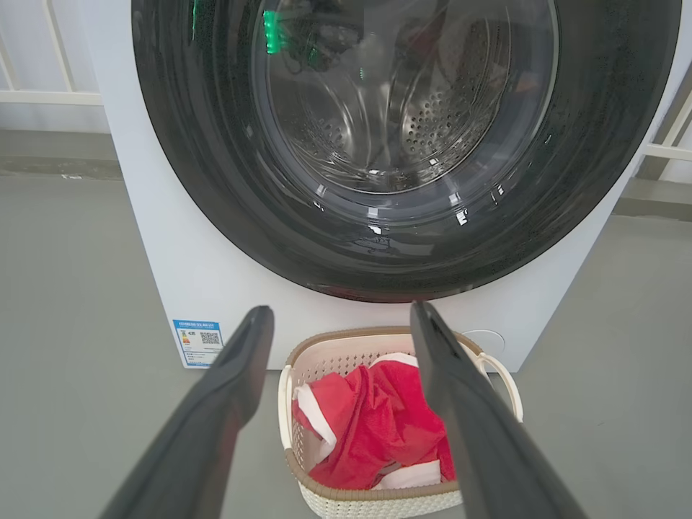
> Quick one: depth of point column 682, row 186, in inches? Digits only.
45.7
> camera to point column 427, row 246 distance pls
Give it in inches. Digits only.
15.7
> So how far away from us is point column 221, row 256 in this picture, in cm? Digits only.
42.1
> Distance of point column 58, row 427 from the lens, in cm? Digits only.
47.7
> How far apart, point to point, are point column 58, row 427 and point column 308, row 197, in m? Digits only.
0.472
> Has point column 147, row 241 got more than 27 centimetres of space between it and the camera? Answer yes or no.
yes
